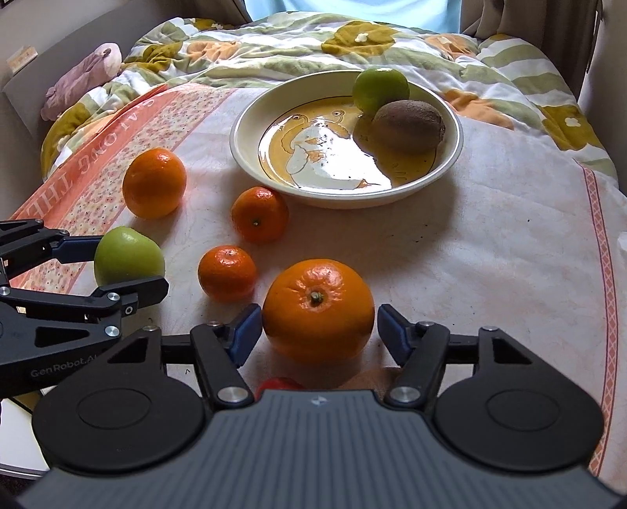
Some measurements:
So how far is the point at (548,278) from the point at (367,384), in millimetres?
Looks like 160 millimetres.
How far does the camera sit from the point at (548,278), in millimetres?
Somewhere near 166 millimetres.
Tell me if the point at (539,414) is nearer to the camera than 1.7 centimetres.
no
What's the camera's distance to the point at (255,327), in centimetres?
12 centimetres, roughly.
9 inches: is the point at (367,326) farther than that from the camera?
no
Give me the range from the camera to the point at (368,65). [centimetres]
Approximately 71 centimetres.
